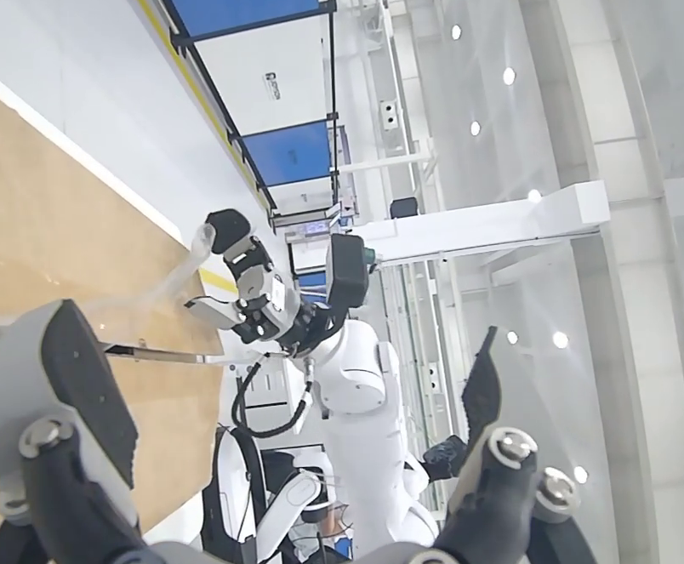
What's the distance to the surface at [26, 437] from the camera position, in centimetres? 6.2 cm
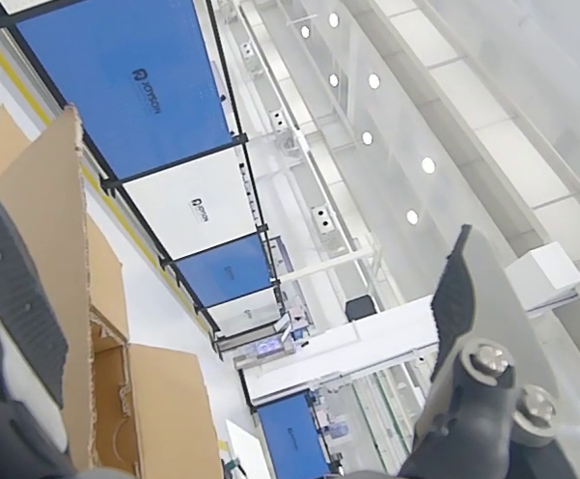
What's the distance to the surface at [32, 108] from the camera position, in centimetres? 242.1 cm
